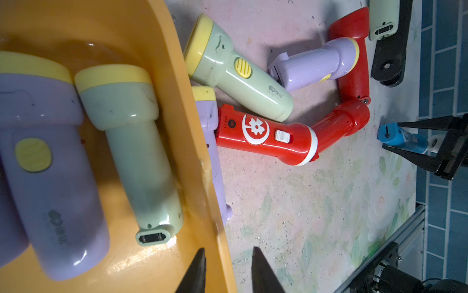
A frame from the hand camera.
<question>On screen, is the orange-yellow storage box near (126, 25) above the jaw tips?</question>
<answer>yes</answer>
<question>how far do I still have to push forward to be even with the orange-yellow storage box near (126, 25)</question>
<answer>~6.8 cm</answer>
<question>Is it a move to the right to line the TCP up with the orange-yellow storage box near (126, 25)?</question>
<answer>no</answer>
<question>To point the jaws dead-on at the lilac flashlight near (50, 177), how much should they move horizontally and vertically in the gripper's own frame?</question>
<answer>left by 10.1 cm, up by 3.7 cm</answer>
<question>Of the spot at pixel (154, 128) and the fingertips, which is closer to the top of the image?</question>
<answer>the spot at pixel (154, 128)</answer>
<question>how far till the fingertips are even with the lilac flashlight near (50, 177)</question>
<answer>~1.6 cm</answer>
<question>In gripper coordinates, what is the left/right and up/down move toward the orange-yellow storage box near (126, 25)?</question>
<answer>left by 6.6 cm, up by 11.1 cm</answer>
